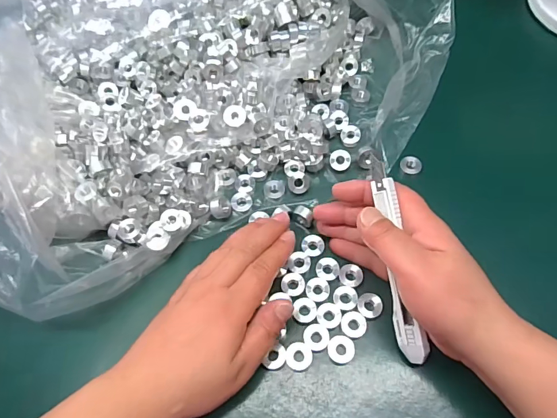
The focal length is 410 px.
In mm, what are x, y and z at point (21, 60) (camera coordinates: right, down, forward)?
(-206, -119, 328)

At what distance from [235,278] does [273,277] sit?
2.6 cm

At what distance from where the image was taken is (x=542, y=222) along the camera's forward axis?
64.5cm

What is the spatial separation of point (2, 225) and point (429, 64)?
371mm

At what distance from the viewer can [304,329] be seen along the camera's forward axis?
293 millimetres

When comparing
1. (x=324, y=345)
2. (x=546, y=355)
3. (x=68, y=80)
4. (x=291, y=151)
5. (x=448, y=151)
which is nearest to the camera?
(x=546, y=355)

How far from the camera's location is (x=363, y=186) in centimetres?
28.9

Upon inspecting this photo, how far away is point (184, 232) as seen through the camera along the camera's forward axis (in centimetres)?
32.8

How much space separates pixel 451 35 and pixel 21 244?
1.275 ft

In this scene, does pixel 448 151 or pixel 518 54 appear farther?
pixel 448 151

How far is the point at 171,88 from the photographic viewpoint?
1.236 ft

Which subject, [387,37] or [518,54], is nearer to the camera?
[387,37]

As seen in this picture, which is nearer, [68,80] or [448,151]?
[68,80]

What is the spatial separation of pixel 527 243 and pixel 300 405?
56.2cm

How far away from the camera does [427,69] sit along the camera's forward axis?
379 millimetres

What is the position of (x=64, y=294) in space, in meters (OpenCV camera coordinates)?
(-0.145, 0.058, 0.279)

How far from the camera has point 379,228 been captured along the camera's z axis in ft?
0.846

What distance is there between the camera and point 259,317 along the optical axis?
26.5 cm

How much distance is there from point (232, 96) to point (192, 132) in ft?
0.163

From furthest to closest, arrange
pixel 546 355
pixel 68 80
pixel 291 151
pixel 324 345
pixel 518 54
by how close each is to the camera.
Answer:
1. pixel 518 54
2. pixel 68 80
3. pixel 291 151
4. pixel 324 345
5. pixel 546 355

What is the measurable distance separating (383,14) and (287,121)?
0.543 ft

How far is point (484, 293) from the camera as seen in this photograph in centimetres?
23.2

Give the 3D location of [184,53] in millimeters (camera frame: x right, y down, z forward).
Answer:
(-85, -140, 369)
